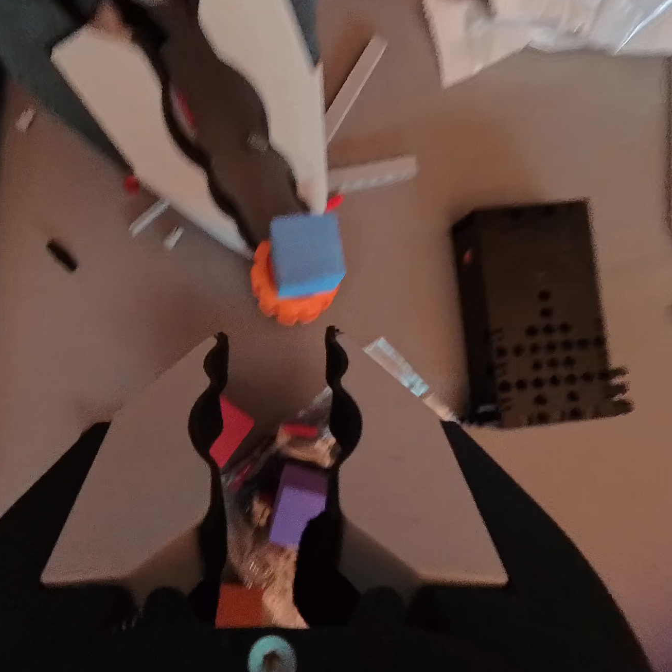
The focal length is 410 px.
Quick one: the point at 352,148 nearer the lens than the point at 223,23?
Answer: no
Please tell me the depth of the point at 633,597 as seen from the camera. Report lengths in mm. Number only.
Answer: 227
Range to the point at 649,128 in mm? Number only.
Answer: 266
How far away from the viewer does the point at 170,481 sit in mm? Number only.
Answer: 72
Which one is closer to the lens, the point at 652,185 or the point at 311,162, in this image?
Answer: point at 311,162
